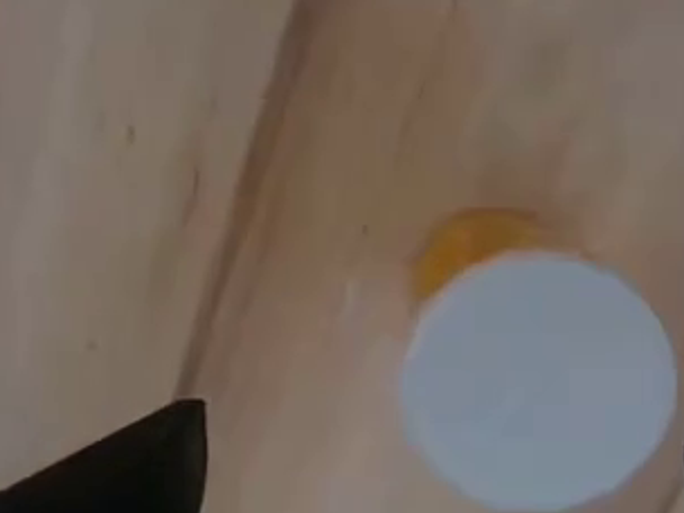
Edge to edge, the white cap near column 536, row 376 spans 0.045 metres.
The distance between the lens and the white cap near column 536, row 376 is 0.118 metres.
